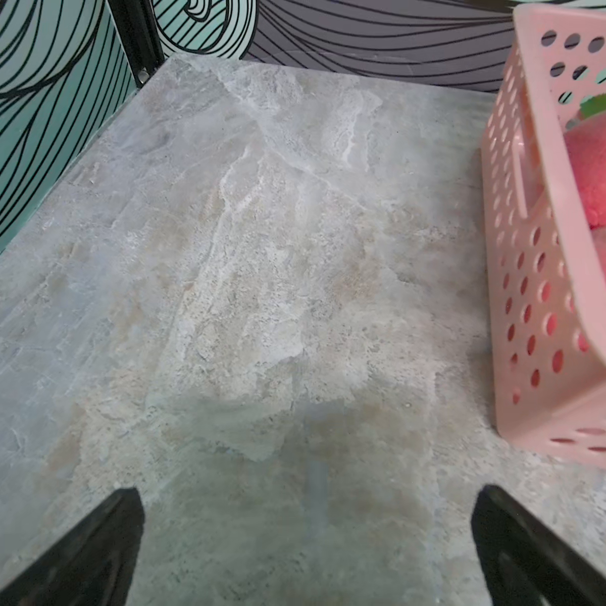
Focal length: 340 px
**How far in front of the tool tip does the pink basket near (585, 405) sit along the tool axis, ignoring sideways offset? A rough figure will do.**
19 mm

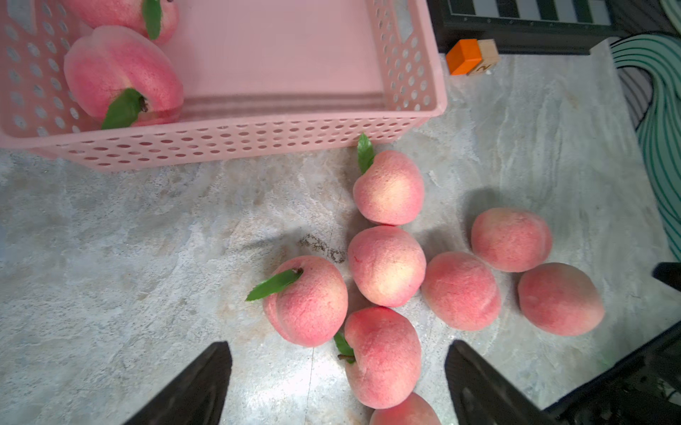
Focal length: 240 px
**How far in front of the tool tip does the peach near (561, 304) sit along the tool axis, ignoring sideways offset? A rough figure will do.**
142 mm

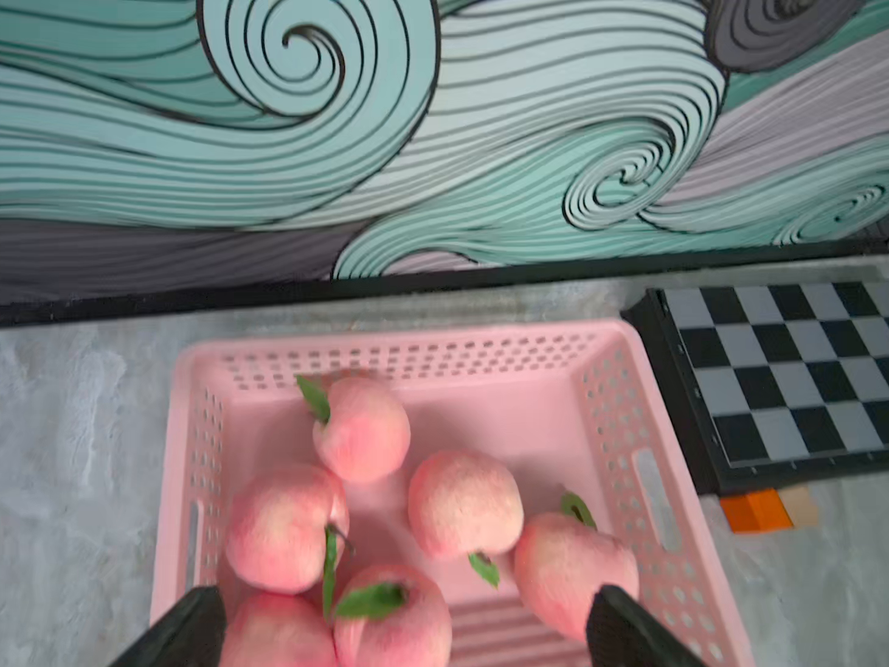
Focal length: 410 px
**How far in front of the tool tip does the peach near (394, 650) sit along the tool axis, ignoring sideways offset? A rough figure will do.**
80 mm

